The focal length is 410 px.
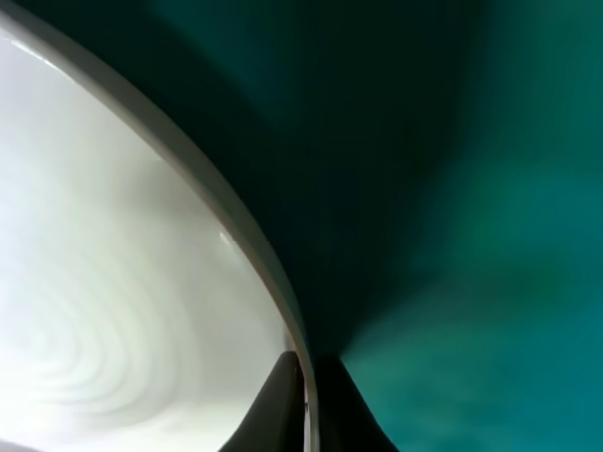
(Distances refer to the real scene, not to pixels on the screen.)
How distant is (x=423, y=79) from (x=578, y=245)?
4.4 cm

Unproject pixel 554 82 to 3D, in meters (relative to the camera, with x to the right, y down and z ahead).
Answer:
(0.038, -0.022, 0.060)

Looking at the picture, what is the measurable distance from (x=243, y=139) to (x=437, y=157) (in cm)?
3.5

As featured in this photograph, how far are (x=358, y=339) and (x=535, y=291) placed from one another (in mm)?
41

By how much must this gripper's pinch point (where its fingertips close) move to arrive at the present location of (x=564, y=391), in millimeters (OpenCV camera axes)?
(62, 6, 2)

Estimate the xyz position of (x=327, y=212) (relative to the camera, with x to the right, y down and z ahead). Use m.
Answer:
(0.005, -0.003, 0.081)

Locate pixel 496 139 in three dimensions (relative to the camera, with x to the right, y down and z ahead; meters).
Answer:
(0.033, -0.014, 0.067)

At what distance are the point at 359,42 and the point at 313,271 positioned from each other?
4.8cm

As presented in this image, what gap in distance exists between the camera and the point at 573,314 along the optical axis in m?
0.084

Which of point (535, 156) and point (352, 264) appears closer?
point (535, 156)

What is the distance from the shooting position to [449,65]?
0.062 metres

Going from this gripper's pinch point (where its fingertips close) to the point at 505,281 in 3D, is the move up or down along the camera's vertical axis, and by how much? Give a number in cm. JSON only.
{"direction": "up", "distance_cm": 2.3}

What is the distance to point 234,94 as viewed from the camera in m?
0.071

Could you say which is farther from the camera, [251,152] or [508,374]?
[508,374]

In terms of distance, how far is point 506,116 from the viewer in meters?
0.065

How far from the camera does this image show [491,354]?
9.5 centimetres

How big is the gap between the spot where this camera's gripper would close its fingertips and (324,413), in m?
0.028

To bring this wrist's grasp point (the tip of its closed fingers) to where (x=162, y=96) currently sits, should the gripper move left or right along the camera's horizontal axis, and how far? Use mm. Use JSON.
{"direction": "left", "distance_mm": 27}

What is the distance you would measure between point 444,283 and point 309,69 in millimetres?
51

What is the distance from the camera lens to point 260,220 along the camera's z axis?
0.278 ft

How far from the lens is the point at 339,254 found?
0.086 metres

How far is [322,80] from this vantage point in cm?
6.7

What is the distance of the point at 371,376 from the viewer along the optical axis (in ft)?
0.345

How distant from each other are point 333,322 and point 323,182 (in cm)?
3.7

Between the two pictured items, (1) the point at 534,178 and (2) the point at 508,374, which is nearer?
(1) the point at 534,178
